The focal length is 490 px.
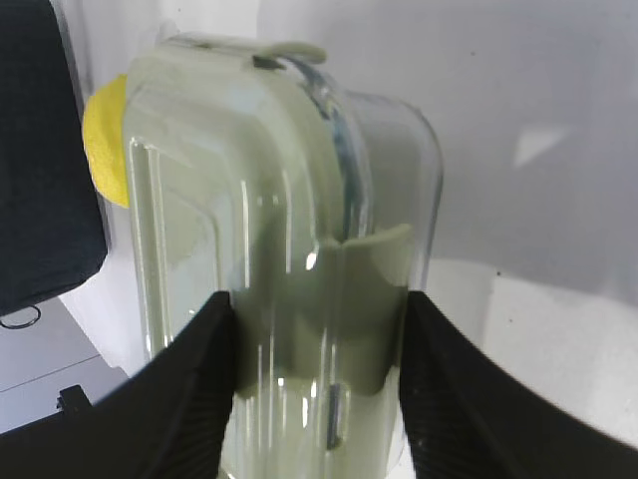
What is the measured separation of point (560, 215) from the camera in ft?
0.384

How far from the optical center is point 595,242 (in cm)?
11.2

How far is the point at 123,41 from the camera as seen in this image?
12.18 inches

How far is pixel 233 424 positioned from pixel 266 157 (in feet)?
0.228

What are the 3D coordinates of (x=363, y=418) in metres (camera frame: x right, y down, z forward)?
(0.009, 0.043, 0.107)

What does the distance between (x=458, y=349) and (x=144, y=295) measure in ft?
0.373

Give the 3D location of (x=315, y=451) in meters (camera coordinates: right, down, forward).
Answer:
(-0.001, 0.050, 0.106)

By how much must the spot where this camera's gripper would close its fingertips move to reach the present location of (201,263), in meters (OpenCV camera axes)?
(-0.031, -0.014, 0.010)

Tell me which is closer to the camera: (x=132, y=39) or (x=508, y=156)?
(x=508, y=156)

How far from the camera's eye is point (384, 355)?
106 mm

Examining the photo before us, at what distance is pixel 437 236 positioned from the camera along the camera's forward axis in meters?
0.148

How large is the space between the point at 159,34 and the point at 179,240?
0.565ft

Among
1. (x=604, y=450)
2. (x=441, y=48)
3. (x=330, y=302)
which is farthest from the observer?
(x=441, y=48)

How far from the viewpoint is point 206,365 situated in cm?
8.7

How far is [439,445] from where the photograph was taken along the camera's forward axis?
0.278 ft

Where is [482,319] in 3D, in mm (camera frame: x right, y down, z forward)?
(47, 28, 141)

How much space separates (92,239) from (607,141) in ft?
1.360

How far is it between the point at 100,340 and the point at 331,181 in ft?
1.933

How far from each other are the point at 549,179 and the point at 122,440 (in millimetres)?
104

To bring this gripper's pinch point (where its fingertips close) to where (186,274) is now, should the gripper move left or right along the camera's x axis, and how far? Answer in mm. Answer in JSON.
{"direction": "left", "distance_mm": 38}

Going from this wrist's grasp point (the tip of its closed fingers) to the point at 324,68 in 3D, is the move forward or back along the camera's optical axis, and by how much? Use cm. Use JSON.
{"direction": "forward", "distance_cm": 4.7}

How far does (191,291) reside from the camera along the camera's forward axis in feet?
0.462

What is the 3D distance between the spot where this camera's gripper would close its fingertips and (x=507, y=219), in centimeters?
5.7

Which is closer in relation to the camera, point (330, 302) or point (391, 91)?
point (330, 302)

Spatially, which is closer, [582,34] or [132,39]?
[582,34]

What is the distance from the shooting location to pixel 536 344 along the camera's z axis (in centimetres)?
13.0

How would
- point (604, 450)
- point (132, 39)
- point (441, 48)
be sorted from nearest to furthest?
point (604, 450)
point (441, 48)
point (132, 39)
